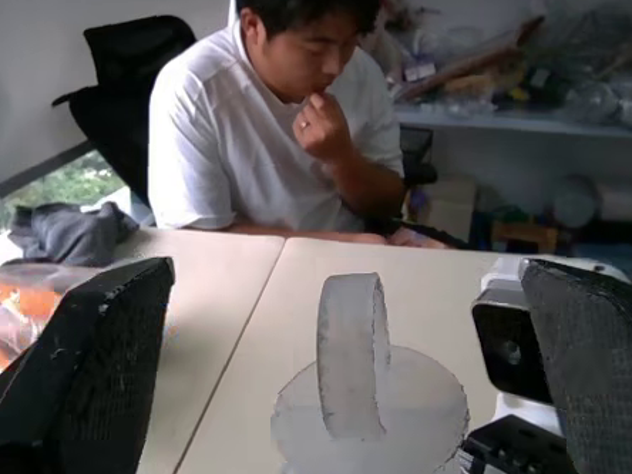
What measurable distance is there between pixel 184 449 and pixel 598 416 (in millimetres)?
384

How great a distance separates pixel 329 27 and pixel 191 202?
352mm

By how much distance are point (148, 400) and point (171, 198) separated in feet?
2.861

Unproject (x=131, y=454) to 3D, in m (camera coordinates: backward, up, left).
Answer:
(-0.078, -0.031, 0.026)

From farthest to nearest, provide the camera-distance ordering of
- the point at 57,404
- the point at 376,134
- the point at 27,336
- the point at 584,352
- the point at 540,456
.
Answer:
the point at 376,134, the point at 27,336, the point at 540,456, the point at 584,352, the point at 57,404

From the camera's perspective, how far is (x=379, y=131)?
1042 millimetres

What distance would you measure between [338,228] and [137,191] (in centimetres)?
44.9

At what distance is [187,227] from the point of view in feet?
3.089

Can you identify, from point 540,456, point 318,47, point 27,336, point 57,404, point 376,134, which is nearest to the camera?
point 57,404

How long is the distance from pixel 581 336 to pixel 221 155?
34.62 inches

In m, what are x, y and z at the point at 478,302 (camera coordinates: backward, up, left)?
(-0.200, -0.023, -0.056)

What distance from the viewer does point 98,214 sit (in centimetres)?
68.6

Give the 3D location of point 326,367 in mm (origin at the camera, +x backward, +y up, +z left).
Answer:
(-92, -21, -1)

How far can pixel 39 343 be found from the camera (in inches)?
2.66

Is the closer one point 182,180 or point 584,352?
point 584,352

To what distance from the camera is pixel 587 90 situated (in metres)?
1.478

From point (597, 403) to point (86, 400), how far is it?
0.068 metres

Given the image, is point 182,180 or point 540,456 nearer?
point 540,456

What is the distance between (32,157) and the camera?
111.8 centimetres

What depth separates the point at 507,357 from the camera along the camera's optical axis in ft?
0.665

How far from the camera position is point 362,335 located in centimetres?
9.1

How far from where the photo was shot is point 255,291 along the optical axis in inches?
24.39
